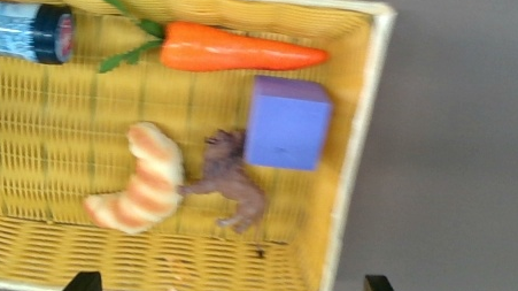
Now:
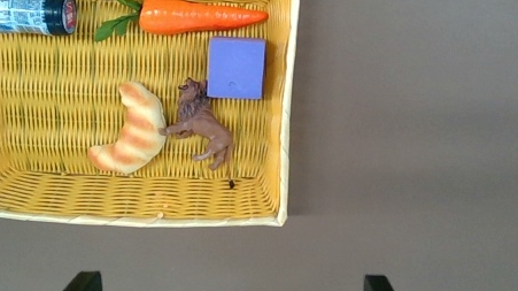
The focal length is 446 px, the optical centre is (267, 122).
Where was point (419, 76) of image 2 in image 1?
[500, 140]
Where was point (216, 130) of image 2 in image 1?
[249, 194]
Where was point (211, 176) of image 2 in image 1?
[235, 238]
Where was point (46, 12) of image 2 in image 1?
[33, 34]
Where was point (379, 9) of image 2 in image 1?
[467, 57]
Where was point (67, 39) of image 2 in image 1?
[59, 62]
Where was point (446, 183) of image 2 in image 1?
[506, 259]
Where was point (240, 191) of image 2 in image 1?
[270, 262]
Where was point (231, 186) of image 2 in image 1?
[259, 255]
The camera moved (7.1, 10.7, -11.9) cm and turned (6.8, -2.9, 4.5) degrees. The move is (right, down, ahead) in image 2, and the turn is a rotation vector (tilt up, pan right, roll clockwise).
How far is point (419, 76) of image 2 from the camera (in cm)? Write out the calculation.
In image 1: (500, 140)
Lens distortion: small
Corrected for the turn = (500, 140) rotated by (-6.8, 2.9, -4.5) degrees = (535, 175)
Shift in x = 535 - 419 = 116 px
Pixels from centre = 535 - 267 = 268 px
Depth = (focal length * move right - pixels from centre * move ahead) / shift = (446 * 7.1 - 268 * (-11.9)) / 116 = (3166.6 - (-3189.2)) / 116 = 6355.8 / 116 = 54.8 cm
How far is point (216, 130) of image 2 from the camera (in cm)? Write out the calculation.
In image 1: (249, 194)
Lens distortion: small
Corrected for the turn = (249, 194) rotated by (-6.8, 2.9, -4.5) degrees = (279, 250)
Shift in y = 250 - 130 = 120 px
Pixels from centre = 250 - 122 = 128 px
Depth = (focal length * move down - pixels from centre * move ahead) / shift = (446 * 10.7 - 128 * (-11.9)) / 120 = (4772.2 - (-1523.2)) / 120 = 6295.4 / 120 = 52.5 cm
